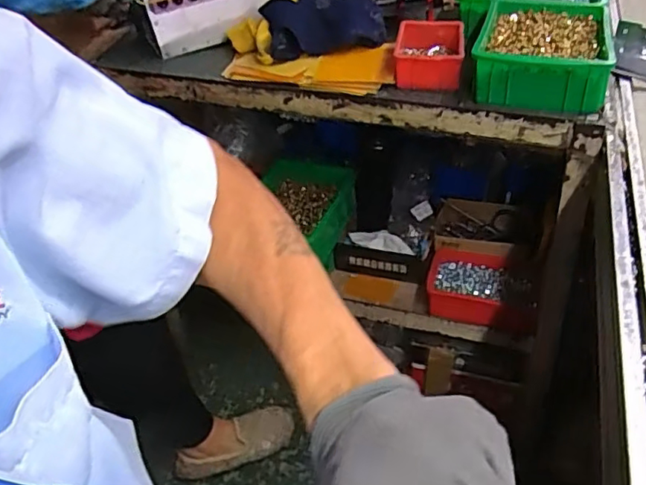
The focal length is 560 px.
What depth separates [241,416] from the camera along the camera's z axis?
1248 mm

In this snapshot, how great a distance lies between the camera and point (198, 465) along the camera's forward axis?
1.155m

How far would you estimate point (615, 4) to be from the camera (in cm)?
113.0

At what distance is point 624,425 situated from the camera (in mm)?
387

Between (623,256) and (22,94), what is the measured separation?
1.588 ft

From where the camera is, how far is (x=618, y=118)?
0.692 metres

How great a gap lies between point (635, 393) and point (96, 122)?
40.7cm

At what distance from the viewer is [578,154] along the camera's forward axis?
681 mm

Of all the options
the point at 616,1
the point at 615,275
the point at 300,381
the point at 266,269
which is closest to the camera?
the point at 300,381

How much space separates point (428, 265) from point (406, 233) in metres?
0.075

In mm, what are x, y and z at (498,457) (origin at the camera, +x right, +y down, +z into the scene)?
(78, 96, 249)

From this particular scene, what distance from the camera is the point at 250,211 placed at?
40.0 centimetres

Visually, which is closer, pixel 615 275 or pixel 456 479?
pixel 456 479

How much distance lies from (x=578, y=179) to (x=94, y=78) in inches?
23.25

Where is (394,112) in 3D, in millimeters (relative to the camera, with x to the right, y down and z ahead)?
(98, -178, 745)

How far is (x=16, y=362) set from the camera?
0.930 feet

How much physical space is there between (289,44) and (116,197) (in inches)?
21.58

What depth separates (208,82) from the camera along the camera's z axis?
2.720ft

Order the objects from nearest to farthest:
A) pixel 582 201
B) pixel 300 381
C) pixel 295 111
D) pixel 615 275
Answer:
pixel 300 381, pixel 615 275, pixel 582 201, pixel 295 111

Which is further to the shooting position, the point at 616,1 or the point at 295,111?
the point at 616,1

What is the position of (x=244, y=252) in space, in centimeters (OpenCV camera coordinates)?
(-5.2, 0.6, 38.7)

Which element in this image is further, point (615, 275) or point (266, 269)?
point (615, 275)

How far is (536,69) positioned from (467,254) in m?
0.422
